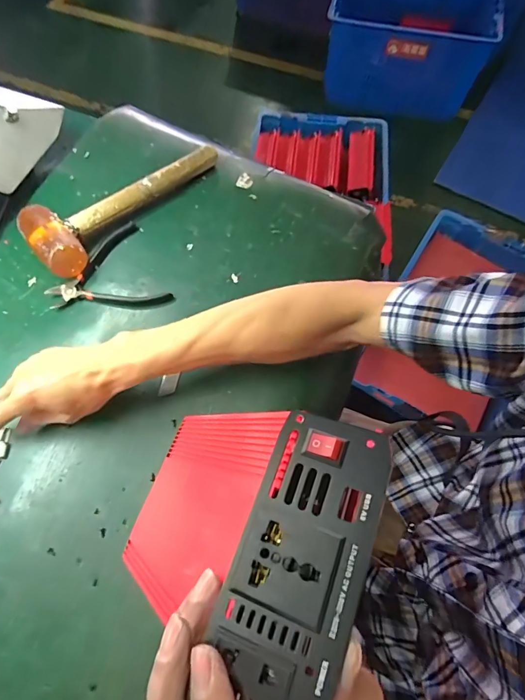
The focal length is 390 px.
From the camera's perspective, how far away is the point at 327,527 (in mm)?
176

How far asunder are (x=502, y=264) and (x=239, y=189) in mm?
848

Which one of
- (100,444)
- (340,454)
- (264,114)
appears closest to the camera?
(340,454)

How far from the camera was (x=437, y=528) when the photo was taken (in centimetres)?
40.0

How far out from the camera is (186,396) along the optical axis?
449 millimetres

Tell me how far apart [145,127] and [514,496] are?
68.4 centimetres

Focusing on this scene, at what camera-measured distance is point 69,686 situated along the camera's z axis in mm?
337

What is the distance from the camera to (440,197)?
1.479 meters

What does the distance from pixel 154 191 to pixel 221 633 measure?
0.517m

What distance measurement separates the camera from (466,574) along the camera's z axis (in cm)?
28.7

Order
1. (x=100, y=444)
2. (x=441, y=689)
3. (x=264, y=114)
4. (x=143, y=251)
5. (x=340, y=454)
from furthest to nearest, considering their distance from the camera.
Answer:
1. (x=264, y=114)
2. (x=143, y=251)
3. (x=100, y=444)
4. (x=441, y=689)
5. (x=340, y=454)

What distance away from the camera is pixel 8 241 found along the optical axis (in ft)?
1.713

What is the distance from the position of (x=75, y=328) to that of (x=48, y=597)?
0.949 feet

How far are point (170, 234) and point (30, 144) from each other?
0.215 meters

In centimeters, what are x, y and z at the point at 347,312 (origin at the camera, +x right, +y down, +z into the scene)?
(8.1, -3.5, 37.4)

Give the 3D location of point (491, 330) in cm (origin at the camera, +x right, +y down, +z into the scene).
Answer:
(16.5, -1.4, 28.6)

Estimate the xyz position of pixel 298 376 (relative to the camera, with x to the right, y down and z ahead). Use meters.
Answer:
(0.041, 0.031, 0.459)

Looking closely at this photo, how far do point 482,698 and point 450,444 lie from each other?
0.307 metres

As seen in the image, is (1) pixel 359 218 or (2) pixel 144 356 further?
(1) pixel 359 218

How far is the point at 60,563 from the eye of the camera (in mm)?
377

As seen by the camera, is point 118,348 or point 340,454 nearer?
point 340,454

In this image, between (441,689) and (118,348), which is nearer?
(441,689)

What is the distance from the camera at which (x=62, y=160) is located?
588 mm
